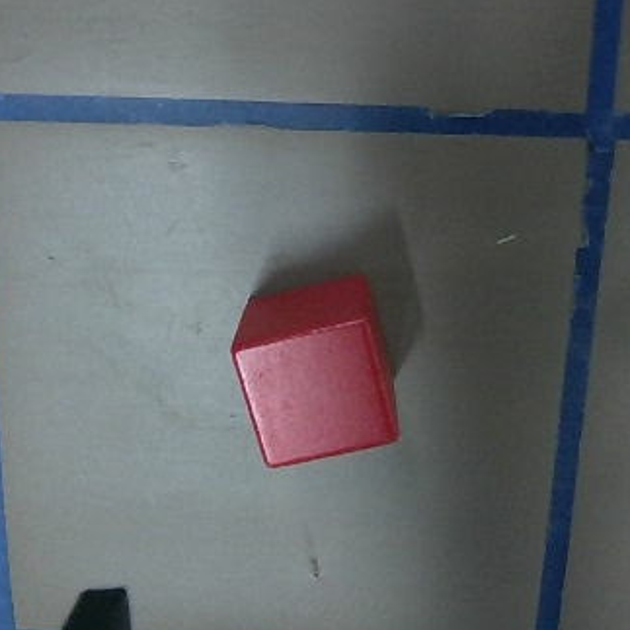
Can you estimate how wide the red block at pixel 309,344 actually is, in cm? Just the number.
5.1
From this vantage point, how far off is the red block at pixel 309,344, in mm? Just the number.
306
